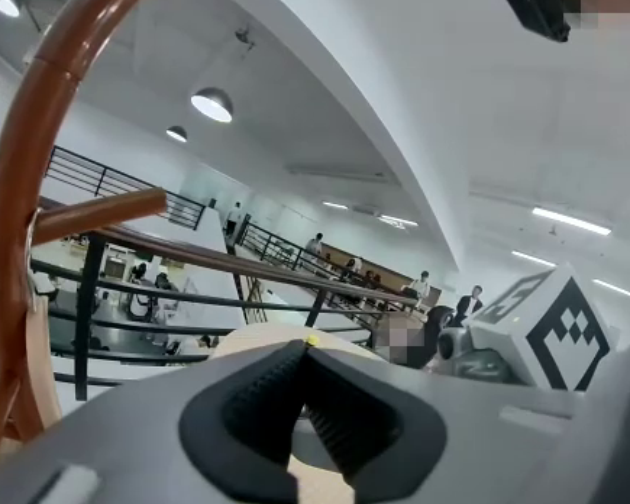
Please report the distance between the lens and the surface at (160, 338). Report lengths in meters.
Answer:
About 4.63 m from the camera.
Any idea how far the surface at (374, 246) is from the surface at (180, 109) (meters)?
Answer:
Roughly 7.22 m in a straight line.
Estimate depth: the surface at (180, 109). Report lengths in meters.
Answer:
I'd estimate 4.47 m.
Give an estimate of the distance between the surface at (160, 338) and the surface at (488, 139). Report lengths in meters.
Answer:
My estimate is 7.82 m.
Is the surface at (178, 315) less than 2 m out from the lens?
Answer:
Nope.
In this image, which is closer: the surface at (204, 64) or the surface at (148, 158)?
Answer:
The closer one is the surface at (204, 64).
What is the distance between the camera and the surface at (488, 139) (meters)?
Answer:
Estimated at 2.51 m.
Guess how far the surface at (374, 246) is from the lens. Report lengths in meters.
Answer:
I'd say 7.37 m.
